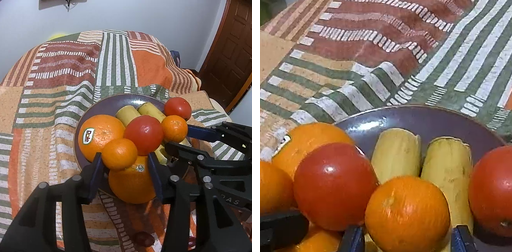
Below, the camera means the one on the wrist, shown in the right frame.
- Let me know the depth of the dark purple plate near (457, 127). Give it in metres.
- Approximately 0.213m
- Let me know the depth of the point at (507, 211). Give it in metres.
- Approximately 0.117m
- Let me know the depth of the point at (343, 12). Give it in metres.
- Approximately 0.367m
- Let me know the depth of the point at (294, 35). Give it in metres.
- Approximately 0.375m
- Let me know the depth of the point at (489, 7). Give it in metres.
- Approximately 0.338m
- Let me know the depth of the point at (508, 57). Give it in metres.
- Approximately 0.275m
